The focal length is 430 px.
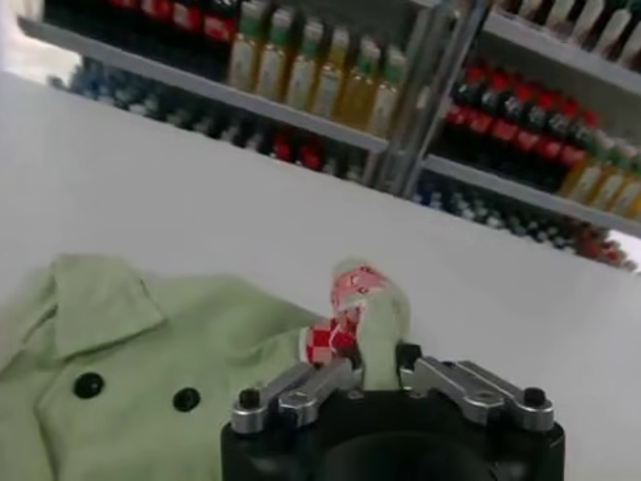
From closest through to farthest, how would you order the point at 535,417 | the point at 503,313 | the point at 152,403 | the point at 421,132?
1. the point at 535,417
2. the point at 152,403
3. the point at 503,313
4. the point at 421,132

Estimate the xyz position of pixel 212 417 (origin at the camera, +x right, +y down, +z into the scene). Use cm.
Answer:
(-6.4, 10.6, 26.0)

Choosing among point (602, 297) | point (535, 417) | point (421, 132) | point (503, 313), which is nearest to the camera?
point (535, 417)

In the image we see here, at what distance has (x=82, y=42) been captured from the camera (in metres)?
1.019

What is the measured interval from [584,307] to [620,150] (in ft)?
2.787

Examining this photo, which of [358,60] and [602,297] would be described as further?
[358,60]

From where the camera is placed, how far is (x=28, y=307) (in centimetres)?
28.4

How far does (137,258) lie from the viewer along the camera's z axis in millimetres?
354

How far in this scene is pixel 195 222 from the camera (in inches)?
16.52

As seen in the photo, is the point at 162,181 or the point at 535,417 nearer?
the point at 535,417

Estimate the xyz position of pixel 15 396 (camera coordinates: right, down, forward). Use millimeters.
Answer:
(-163, 84, 240)

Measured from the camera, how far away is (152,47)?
3.447ft

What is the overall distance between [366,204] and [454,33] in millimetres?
562

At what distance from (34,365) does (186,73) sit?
92.2 cm

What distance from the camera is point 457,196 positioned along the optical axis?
4.297 feet

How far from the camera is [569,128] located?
1.101m

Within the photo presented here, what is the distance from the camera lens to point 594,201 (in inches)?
46.89

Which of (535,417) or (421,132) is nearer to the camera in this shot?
(535,417)

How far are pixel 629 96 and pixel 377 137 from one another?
93.7 cm

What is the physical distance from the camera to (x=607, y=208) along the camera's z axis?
120.1 cm

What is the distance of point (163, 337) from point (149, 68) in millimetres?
926

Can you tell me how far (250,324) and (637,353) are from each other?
0.451 meters

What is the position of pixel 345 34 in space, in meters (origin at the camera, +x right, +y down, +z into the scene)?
(0.063, -0.503, 1.057)
